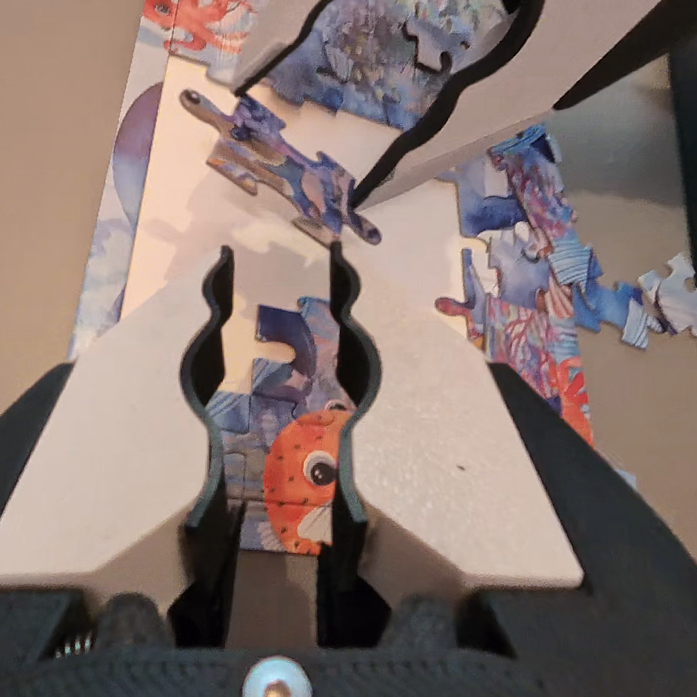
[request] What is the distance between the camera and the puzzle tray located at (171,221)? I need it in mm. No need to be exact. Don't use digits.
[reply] one hundred ninety-three millimetres
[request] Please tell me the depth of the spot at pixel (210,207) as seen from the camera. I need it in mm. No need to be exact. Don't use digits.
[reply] two hundred three millimetres
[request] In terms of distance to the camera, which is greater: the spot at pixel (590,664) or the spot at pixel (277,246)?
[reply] the spot at pixel (277,246)
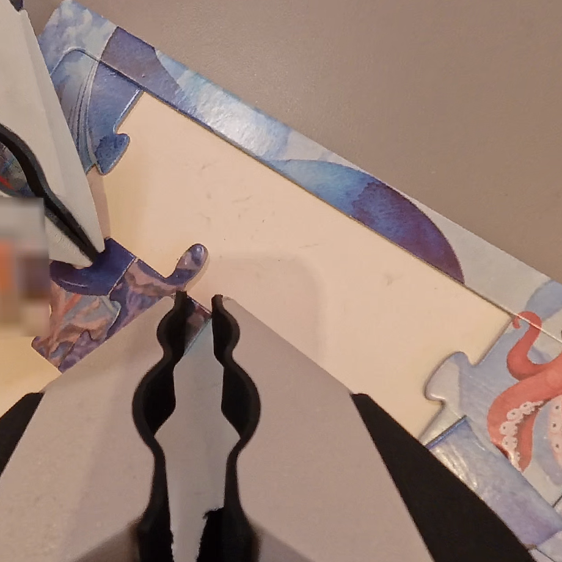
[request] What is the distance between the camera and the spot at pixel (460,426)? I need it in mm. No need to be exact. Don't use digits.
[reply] one hundred forty millimetres
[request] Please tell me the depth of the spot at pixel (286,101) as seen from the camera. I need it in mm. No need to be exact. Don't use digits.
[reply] one hundred sixty-seven millimetres
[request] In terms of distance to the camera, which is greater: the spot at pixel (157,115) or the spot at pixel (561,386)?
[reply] the spot at pixel (157,115)
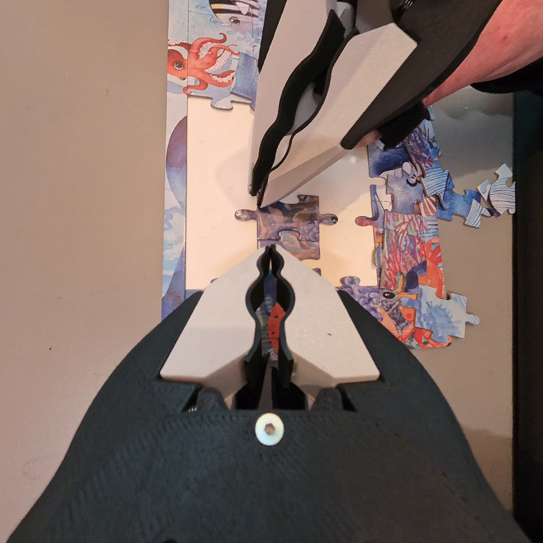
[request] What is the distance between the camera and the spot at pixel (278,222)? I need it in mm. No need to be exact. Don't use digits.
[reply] one hundred sixty-four millimetres
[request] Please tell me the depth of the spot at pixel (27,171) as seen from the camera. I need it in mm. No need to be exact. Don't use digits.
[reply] one hundred thirty-five millimetres
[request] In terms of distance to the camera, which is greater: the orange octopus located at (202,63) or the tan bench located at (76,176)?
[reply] the orange octopus
